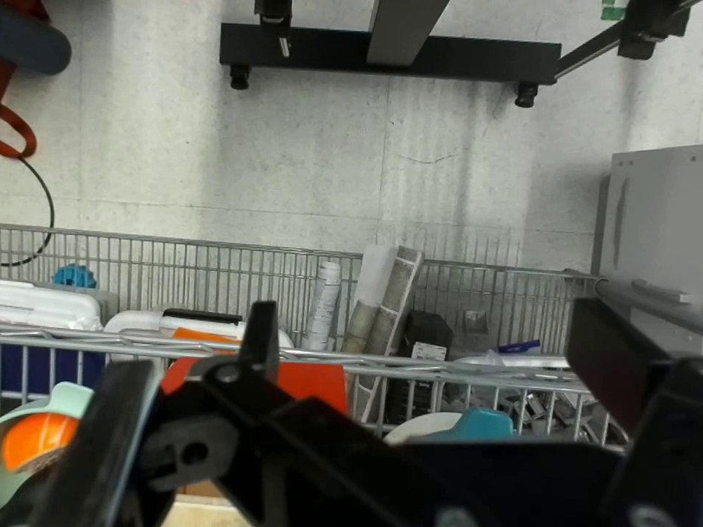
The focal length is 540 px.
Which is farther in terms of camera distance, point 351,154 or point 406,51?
point 351,154

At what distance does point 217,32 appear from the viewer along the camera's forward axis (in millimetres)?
1018

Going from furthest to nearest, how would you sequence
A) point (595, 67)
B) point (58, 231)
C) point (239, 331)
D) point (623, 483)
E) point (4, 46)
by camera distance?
point (595, 67) → point (58, 231) → point (4, 46) → point (239, 331) → point (623, 483)

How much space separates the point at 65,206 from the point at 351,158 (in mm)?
578

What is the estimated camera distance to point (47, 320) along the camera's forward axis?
0.761 meters

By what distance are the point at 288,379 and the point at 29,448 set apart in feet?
0.573

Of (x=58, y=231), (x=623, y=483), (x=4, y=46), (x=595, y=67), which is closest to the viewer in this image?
(x=623, y=483)

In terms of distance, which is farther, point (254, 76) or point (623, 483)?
point (254, 76)

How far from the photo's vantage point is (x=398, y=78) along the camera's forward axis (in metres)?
1.044

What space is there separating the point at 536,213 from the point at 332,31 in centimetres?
52.5

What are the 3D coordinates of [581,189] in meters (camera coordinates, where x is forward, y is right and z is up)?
(1.084, 0.455, 0.147)

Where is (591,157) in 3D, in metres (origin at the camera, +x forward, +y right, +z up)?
(1.078, 0.471, 0.210)

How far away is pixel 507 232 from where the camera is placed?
3.573ft

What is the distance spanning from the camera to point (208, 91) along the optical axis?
103.1 cm

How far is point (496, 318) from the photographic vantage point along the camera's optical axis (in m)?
1.008

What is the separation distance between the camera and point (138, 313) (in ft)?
2.591

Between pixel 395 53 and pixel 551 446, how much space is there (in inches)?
33.98

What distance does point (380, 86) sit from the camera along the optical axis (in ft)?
3.426

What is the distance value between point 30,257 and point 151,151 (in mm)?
319

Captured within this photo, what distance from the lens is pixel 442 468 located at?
8.9cm

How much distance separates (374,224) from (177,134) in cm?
42.6

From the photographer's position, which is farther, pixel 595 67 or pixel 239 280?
pixel 595 67

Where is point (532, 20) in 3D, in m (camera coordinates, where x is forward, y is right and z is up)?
(1.034, 0.343, 0.462)
